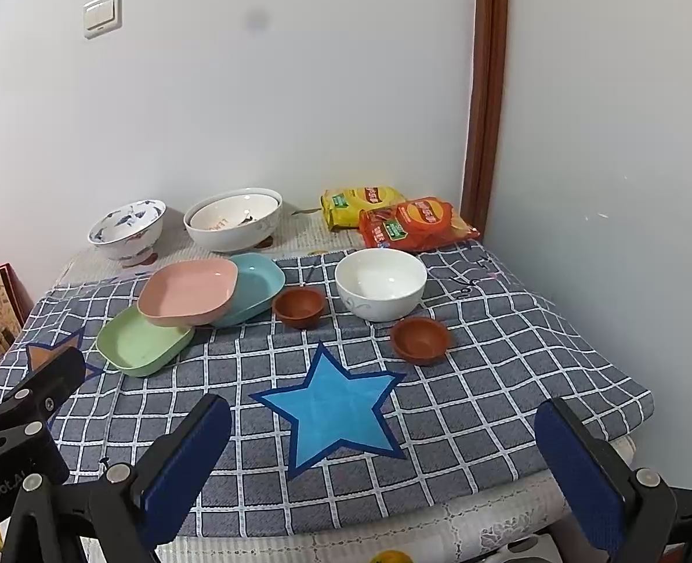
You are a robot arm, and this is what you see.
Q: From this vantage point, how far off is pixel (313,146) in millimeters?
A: 720
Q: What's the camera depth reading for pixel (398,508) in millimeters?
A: 267
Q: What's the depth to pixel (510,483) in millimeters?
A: 272
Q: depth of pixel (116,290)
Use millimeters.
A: 527
